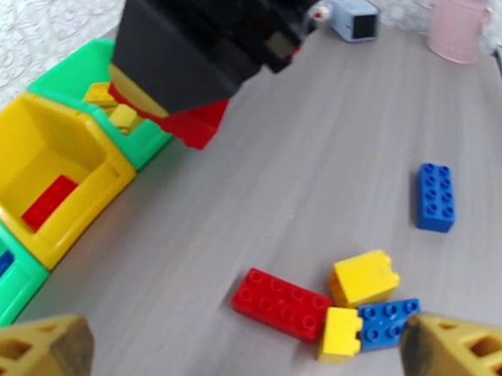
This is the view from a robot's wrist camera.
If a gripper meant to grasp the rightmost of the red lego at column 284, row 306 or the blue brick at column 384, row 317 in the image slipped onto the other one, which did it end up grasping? The red lego
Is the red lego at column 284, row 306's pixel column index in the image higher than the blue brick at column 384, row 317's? No
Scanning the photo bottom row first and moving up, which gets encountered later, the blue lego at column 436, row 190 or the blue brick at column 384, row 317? The blue lego
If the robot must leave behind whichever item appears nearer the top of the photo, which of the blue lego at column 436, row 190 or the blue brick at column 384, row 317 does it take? The blue brick
